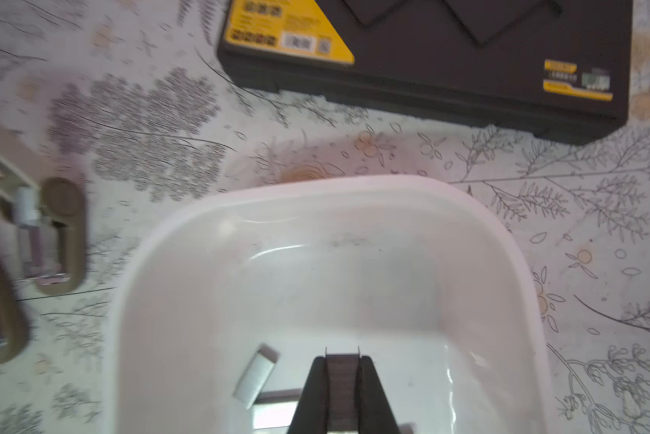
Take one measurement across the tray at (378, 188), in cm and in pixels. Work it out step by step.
Physical span: about 16.0 cm
Opposite edges: (109, 318), (540, 318)
Apparent span = 540 - 109 = 431 px
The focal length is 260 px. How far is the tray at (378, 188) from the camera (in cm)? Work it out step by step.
Depth = focal length * physical span / apparent span = 260 * 16.0 / 431 = 9.7 cm
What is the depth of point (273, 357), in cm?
15.4
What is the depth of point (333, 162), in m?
0.17
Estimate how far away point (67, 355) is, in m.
0.16
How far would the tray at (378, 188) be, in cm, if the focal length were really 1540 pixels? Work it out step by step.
Depth = focal length * physical span / apparent span = 1540 * 16.0 / 431 = 57.2 cm
